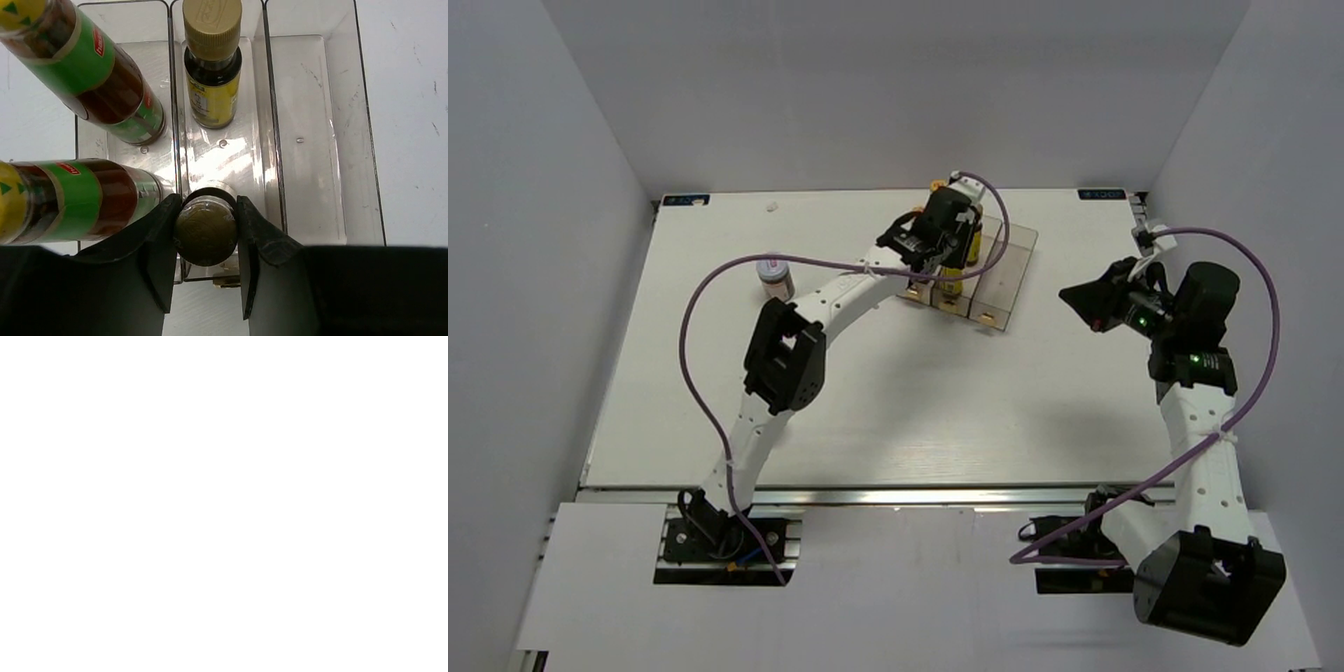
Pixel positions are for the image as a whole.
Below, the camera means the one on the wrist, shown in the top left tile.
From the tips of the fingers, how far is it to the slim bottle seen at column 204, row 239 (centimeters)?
3.8 centimeters
